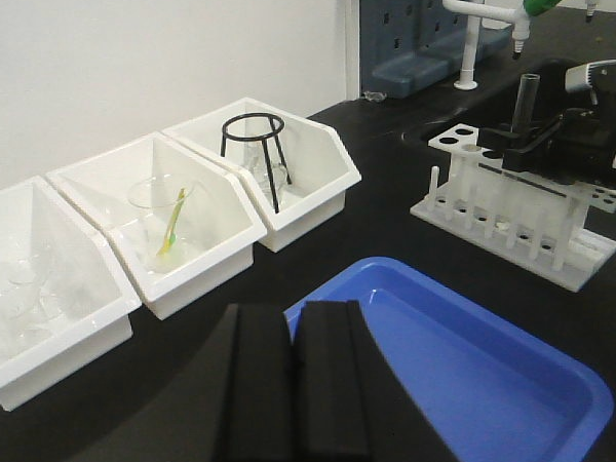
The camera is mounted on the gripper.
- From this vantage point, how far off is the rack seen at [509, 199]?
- 59.7 cm
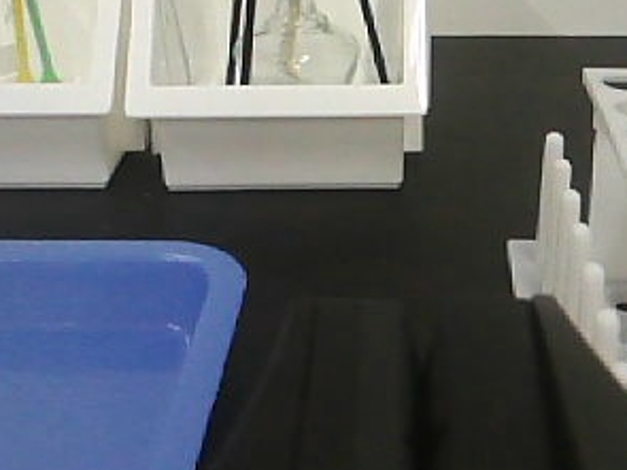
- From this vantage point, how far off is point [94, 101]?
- 54.2 cm
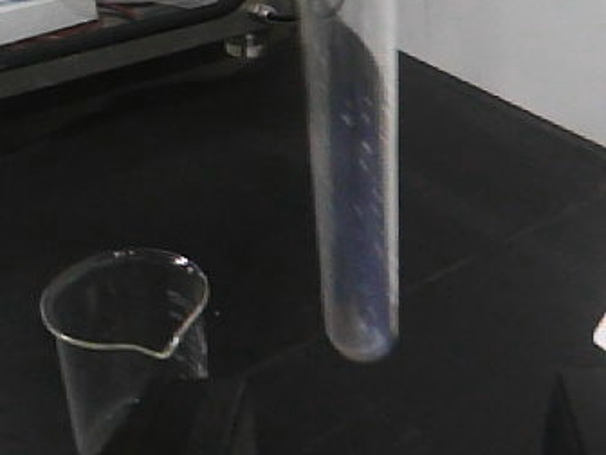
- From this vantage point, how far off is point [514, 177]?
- 75.3 cm
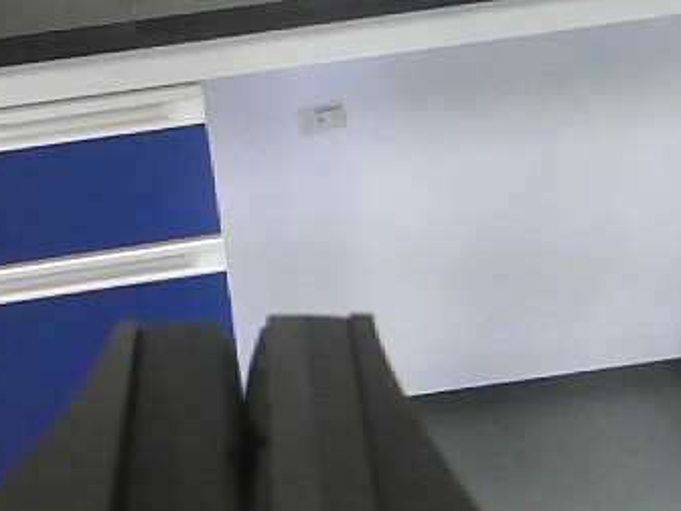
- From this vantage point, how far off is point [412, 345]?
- 140.0 cm
